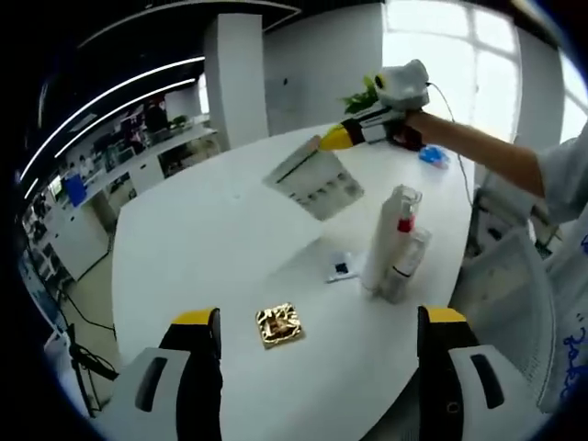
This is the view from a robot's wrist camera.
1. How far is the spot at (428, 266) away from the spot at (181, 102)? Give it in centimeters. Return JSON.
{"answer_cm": 562.5}
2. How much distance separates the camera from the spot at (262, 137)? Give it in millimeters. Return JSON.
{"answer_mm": 2696}
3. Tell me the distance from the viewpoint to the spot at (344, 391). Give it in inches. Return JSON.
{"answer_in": 7.2}
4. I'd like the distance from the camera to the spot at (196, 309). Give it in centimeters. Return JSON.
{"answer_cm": 27.9}
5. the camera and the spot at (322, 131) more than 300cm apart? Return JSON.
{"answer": false}
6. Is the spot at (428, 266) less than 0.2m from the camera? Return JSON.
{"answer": false}
